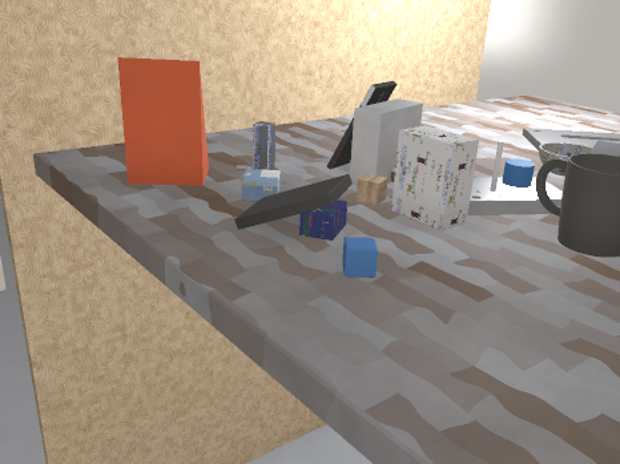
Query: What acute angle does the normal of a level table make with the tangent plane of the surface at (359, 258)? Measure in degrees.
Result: 0
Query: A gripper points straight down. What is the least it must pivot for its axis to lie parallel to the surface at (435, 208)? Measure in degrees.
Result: 0
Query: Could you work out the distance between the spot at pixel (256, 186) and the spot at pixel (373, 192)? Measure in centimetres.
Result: 12.6
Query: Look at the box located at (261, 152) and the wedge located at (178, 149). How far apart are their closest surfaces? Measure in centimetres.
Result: 5.4
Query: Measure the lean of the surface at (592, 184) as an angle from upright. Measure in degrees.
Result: 1
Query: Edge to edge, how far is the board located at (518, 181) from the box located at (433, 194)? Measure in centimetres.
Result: 1.6
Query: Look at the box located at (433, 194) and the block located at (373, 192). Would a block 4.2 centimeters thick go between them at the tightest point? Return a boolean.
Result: False
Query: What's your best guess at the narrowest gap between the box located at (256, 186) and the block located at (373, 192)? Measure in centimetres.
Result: 8.7
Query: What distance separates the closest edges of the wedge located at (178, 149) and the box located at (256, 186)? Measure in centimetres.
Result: 4.8
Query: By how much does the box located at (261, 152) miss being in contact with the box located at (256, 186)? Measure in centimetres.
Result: 2.1
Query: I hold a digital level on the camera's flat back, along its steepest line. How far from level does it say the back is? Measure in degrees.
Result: 68
